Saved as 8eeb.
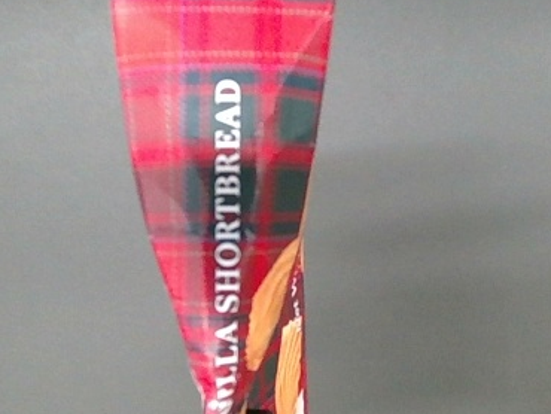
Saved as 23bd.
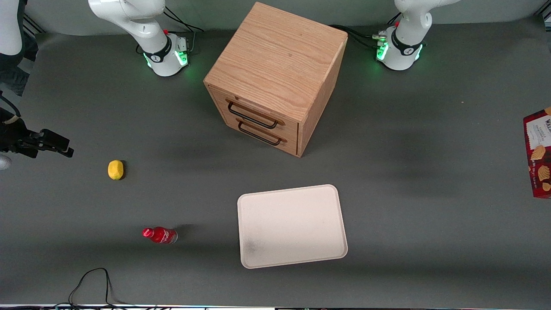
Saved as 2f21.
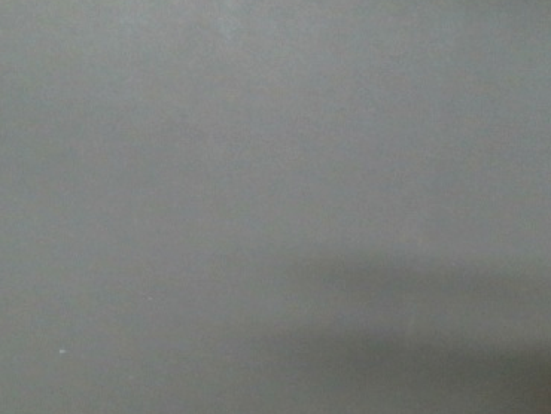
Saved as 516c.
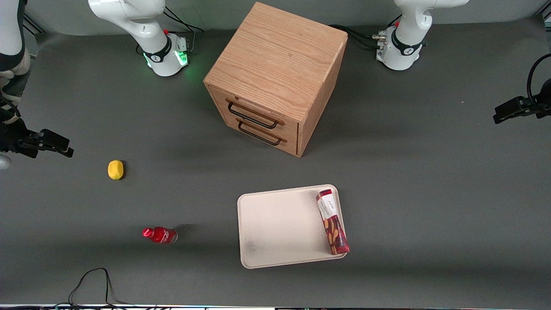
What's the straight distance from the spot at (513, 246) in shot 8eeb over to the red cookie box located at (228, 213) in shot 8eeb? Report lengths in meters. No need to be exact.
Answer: 0.53
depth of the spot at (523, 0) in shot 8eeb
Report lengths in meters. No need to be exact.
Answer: 0.53
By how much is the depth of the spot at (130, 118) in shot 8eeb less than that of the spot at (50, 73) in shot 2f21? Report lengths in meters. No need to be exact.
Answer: 0.48
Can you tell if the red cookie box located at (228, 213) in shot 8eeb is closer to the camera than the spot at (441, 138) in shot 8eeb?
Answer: Yes.
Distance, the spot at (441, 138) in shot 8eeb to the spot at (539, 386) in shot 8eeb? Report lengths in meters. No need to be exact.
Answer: 0.29
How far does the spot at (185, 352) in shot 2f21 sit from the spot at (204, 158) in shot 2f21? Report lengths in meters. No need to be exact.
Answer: 0.21
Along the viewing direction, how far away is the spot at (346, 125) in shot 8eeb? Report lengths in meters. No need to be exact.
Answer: 0.55
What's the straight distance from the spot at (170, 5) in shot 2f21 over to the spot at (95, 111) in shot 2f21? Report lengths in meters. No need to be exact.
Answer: 0.13
